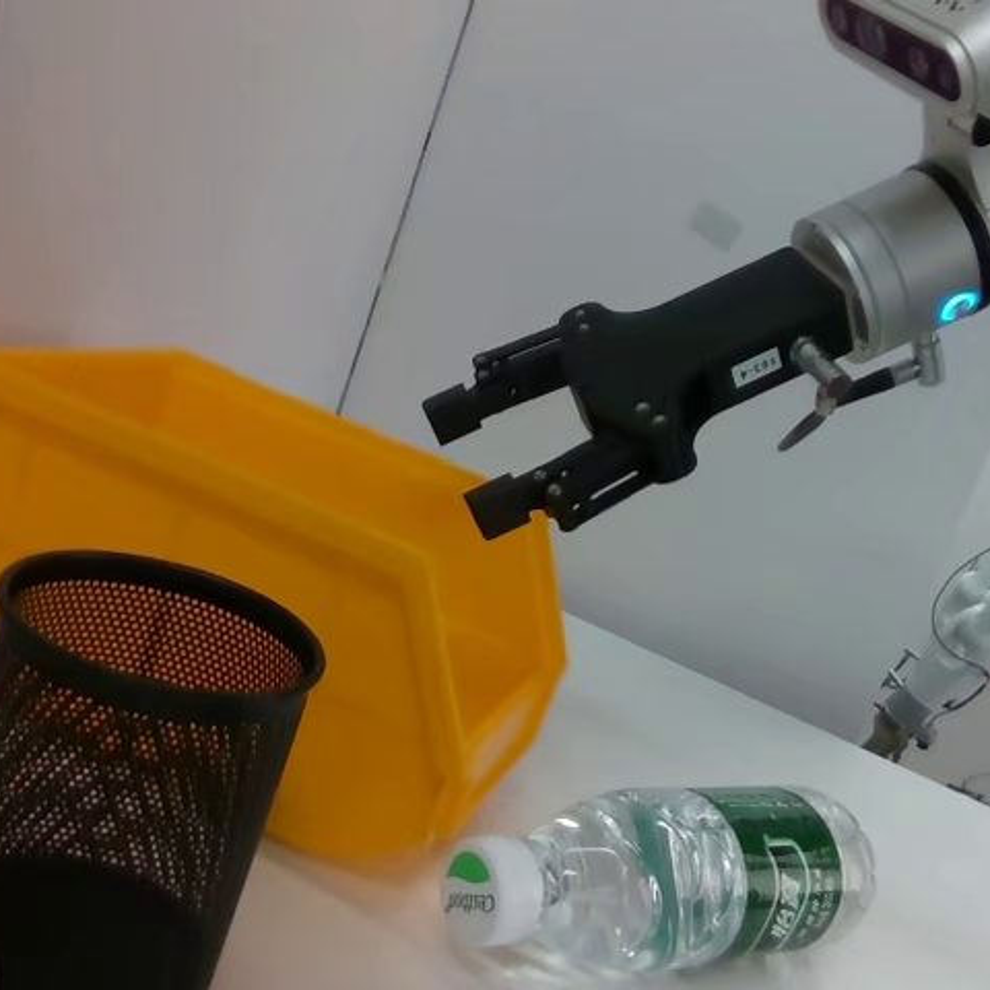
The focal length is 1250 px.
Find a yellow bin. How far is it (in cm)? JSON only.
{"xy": [139, 452], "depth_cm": 41.6}
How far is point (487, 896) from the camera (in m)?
0.379
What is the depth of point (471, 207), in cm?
82.4
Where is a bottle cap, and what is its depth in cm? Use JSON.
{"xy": [491, 892], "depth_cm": 37.8}
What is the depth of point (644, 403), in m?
0.426
